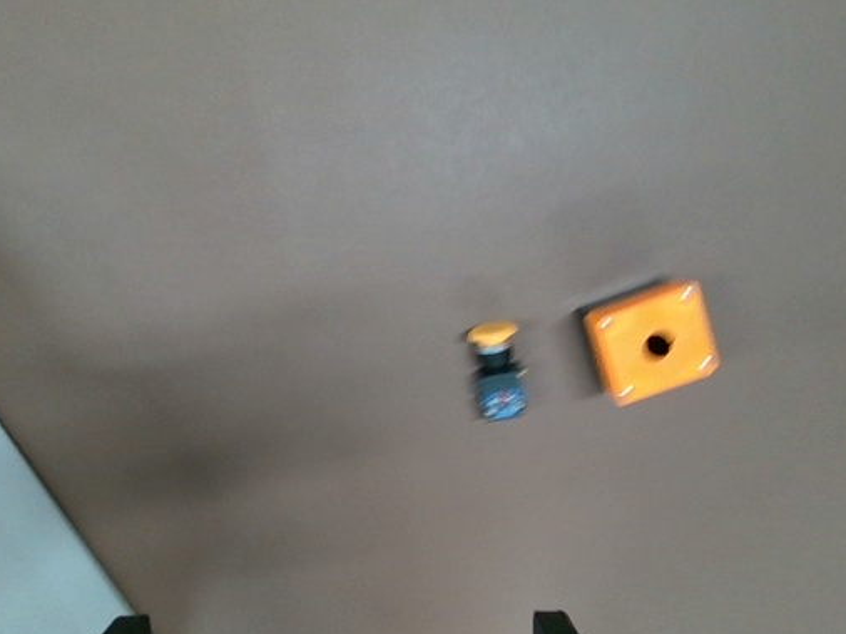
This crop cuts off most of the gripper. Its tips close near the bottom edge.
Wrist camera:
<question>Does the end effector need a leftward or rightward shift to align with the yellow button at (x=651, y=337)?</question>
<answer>right</answer>
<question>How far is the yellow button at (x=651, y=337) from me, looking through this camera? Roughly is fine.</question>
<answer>498mm</answer>
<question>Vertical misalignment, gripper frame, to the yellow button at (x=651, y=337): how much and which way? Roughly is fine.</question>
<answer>up by 61mm</answer>
